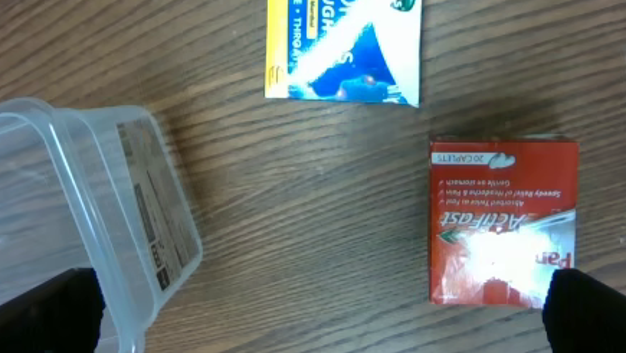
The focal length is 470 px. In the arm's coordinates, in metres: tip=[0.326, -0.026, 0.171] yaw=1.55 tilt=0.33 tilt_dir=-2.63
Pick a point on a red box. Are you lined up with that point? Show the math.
Red box: at (501, 182)
Where the gripper would land: (372, 140)
Error right in the picture ≈ 0.066 m
Error up in the picture ≈ -0.013 m
Picture right, in the arm's axes = (cos(yaw), sin(yaw)) = (cos(1.55), sin(1.55)) = (0.021, 1.000)
Picture up, in the arm's axes = (-sin(yaw), cos(yaw)) = (-1.000, 0.021)
Move = error right × picture right + error up × picture up = 0.066 × (0.021, 1.000) + (-0.013) × (-1.000, 0.021) = (0.014, 0.066) m
New position = tip + move = (0.326, -0.026) + (0.014, 0.066) = (0.340, 0.040) m
Length of the move = √(0.014² + 0.066²) = 0.067 m
Lined up (within 0.02 m)? 0.067 ≥ 0.02, so no
